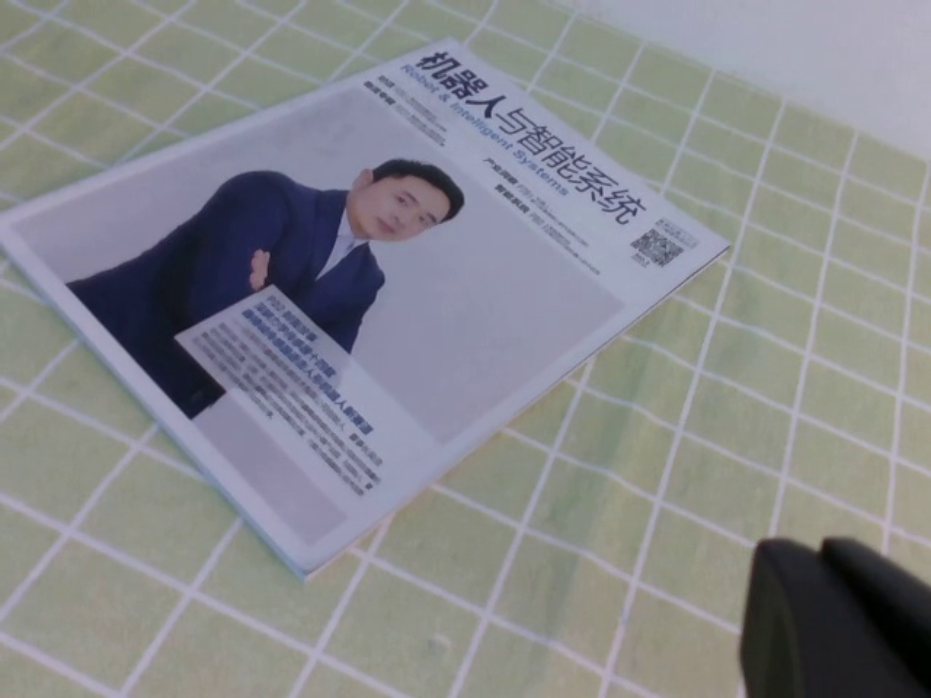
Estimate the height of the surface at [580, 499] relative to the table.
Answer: About 0 mm
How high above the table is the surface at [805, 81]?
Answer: About 15 mm
